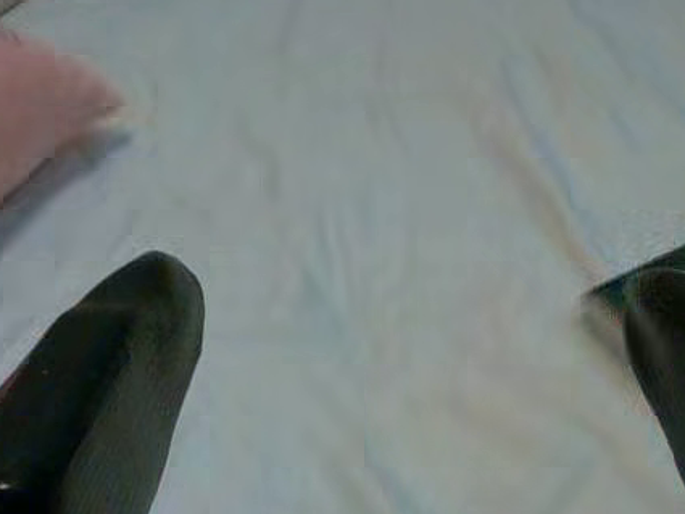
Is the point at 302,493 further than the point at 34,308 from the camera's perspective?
No

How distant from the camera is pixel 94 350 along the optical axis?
70 millimetres

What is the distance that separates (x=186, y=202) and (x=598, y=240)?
24.8cm

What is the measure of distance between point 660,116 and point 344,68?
26.1cm

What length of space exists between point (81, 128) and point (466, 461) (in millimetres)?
315

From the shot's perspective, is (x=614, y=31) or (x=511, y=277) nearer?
(x=511, y=277)

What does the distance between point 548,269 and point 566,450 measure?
11.1cm

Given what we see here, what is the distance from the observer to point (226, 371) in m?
0.298

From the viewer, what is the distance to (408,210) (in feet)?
1.292

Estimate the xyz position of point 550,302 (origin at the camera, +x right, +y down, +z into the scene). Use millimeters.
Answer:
(103, 23, 325)

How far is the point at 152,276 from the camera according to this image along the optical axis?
9.1 centimetres

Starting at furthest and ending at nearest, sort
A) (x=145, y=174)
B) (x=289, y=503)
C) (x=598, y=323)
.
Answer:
(x=145, y=174), (x=598, y=323), (x=289, y=503)

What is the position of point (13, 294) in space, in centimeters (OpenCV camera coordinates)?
(-17.1, 1.9, 34.8)

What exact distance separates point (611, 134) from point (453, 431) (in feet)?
0.931

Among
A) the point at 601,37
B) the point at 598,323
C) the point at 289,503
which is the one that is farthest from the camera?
the point at 601,37

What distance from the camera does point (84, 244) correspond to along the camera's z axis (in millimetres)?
381

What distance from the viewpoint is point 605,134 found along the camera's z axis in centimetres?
45.7

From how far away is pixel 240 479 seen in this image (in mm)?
256

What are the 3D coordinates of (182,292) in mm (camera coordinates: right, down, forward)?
(-23, 5, 94)

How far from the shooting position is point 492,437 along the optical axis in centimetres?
26.6

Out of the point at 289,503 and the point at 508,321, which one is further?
the point at 508,321

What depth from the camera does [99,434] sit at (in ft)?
0.212

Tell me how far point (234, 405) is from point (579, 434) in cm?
14.3
